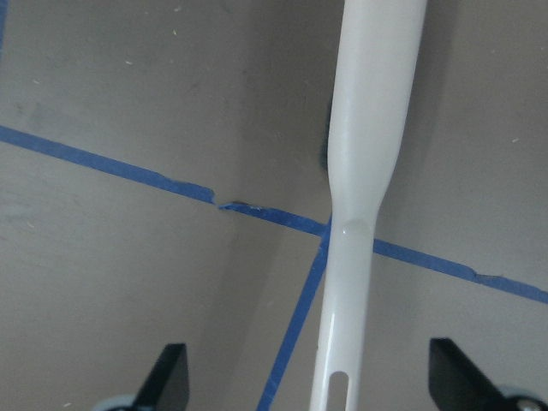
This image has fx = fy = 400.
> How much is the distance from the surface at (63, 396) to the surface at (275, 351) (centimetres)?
About 16.9 cm.
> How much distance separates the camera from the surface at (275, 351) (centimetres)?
About 29.5 cm.
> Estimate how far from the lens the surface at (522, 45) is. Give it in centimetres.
About 24.0 cm.
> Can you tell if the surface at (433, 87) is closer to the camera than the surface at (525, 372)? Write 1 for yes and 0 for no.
1
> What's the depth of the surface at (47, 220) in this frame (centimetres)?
About 26.9 cm.
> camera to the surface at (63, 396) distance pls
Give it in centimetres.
About 30.5 cm.
